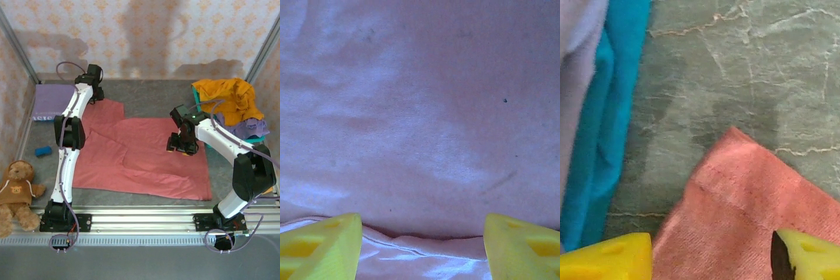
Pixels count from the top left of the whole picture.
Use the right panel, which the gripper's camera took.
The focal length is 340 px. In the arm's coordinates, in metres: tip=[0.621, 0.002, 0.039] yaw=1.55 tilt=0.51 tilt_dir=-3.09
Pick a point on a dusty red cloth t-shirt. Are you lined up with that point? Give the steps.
Dusty red cloth t-shirt: at (725, 199)
Where the gripper would land: (710, 232)
Offset right in the picture ≈ 0.005 m
Offset up in the picture ≈ 0.011 m
Picture right, in the arm's axes = (cos(yaw), sin(yaw)) = (cos(1.55), sin(1.55)) = (0.021, 1.000)
Picture up, in the arm's axes = (-sin(yaw), cos(yaw)) = (-1.000, 0.021)
Move = offset right × picture right + offset up × picture up = 0.005 × (0.021, 1.000) + 0.011 × (-1.000, 0.021) = (-0.011, 0.005) m
Goal = tip + move = (0.621, 0.002) + (-0.011, 0.005) = (0.610, 0.007) m
Length of the move = √((-0.011)² + 0.005²) = 0.012 m
Lined up (within 0.02 m)? 0.012 < 0.02, so yes
